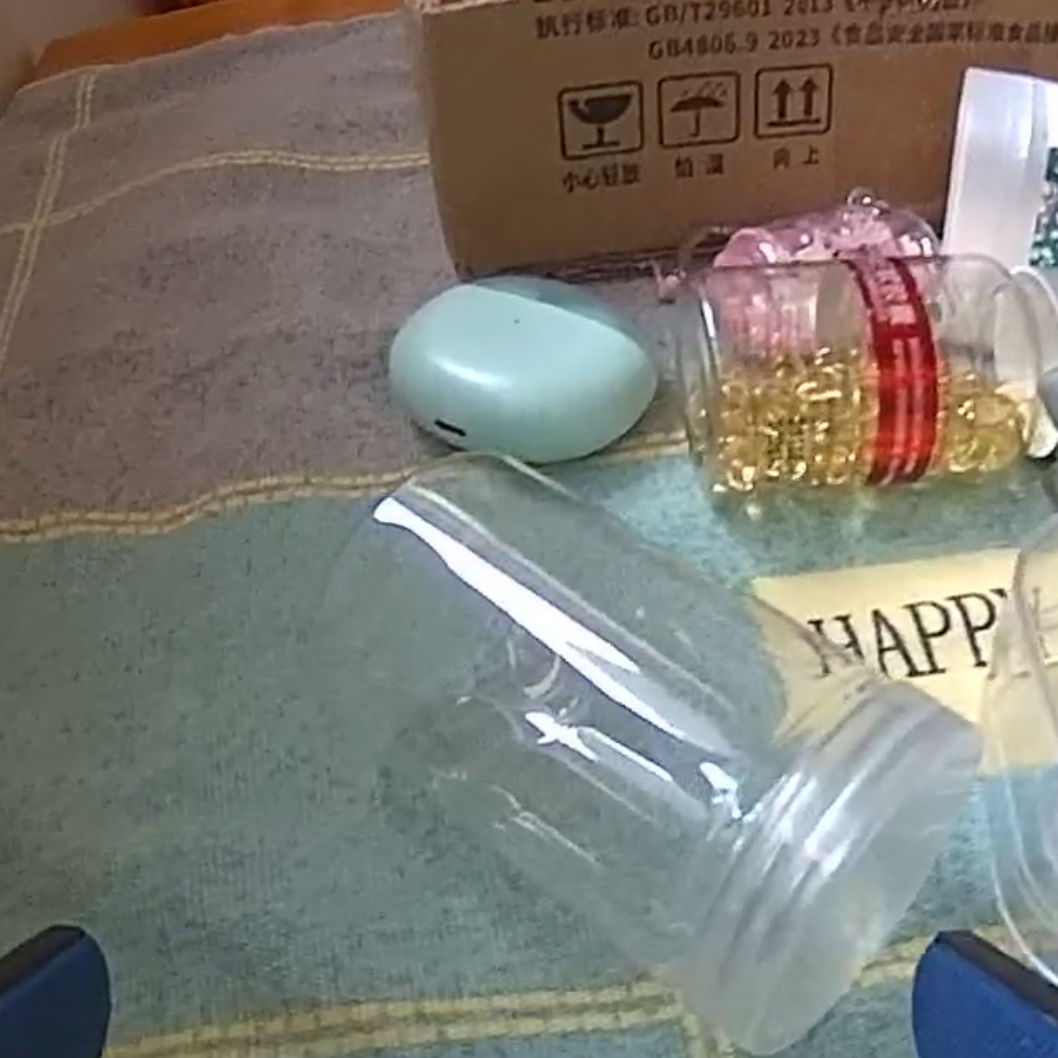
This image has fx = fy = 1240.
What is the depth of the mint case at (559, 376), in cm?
27.1
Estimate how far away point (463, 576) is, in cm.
19.4
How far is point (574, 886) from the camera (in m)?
0.175
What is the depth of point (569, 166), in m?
0.283
